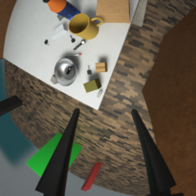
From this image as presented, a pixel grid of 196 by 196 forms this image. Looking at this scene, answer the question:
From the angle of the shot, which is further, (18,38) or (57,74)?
(18,38)

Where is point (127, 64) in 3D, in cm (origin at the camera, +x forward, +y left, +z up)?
(118.8, -39.9, 44.9)

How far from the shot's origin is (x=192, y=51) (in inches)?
10.49

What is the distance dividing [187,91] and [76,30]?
1.733 feet

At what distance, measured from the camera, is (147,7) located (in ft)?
2.515

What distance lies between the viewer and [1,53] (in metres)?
0.659

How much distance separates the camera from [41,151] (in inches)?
61.63

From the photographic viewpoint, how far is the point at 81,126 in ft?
6.030

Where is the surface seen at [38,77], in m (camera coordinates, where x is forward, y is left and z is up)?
(0.527, 0.388, 0.135)

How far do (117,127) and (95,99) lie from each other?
127.4cm

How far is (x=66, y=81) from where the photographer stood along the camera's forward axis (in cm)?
44.1

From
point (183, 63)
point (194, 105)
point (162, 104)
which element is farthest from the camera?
point (162, 104)

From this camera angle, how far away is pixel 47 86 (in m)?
1.814

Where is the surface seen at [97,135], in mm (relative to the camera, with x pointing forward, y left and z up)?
(1777, 4, -746)

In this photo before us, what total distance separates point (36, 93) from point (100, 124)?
5.687 ft

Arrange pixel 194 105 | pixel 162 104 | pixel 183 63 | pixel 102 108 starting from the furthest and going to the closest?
pixel 102 108, pixel 162 104, pixel 183 63, pixel 194 105

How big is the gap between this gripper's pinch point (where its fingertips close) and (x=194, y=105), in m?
0.341

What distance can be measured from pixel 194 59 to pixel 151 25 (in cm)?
104.9

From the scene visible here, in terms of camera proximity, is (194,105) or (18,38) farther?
(18,38)

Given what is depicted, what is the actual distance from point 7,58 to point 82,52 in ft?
3.260

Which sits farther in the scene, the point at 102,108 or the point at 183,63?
the point at 102,108

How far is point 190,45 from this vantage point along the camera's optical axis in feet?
0.917

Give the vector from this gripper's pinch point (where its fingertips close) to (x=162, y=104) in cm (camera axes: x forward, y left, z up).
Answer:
(36.3, -37.9, -2.1)

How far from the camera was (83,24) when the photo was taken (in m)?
0.320

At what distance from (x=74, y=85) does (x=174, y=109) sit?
1.621ft

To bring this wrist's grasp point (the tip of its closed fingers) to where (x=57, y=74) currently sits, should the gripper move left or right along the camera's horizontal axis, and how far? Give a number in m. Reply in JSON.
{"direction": "left", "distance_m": 0.211}

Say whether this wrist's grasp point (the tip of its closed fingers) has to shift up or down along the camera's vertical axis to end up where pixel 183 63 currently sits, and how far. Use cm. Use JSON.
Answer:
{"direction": "up", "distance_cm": 20.4}
